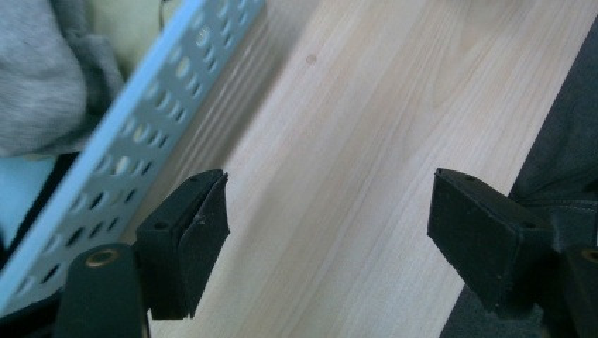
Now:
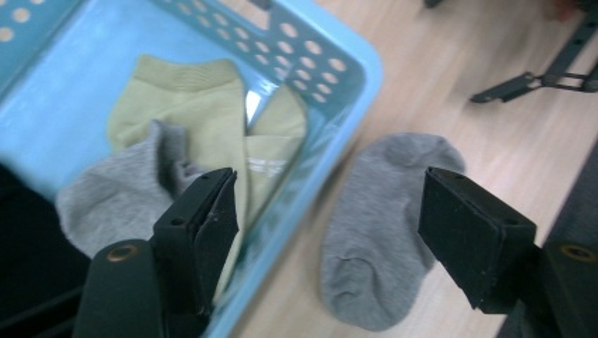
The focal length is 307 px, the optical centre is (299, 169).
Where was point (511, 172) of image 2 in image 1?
[493, 64]
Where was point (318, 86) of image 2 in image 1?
out of view
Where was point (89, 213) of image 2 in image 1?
out of view
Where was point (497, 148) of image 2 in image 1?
[475, 36]
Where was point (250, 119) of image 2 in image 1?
out of view
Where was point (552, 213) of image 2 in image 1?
[542, 111]
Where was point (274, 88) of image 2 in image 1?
out of view
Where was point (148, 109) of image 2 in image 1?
out of view
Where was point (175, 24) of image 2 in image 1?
out of view
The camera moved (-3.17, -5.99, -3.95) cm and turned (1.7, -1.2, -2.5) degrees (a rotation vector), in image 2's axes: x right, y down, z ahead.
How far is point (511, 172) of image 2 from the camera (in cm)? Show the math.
In image 1: (493, 64)
Lens distortion: small
Corrected for the turn = (493, 64) rotated by (-1.7, 1.2, 2.5) degrees = (504, 81)
Disparity in y = 81 - 172 = -91 px
Pixels from centre = 81 - 169 = -88 px
Depth = (focal length × move down - pixels from centre × move ahead) / disparity = (307 × (-5.99) - (-88) × (-3.95)) / (-91) = (-1838.93 - 347.6) / (-91) = -2186.53 / (-91) = 24.0 cm
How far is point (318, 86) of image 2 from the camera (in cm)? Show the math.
In image 1: out of view, so can't triangulate
Estimated depth ≈ 18.7 cm
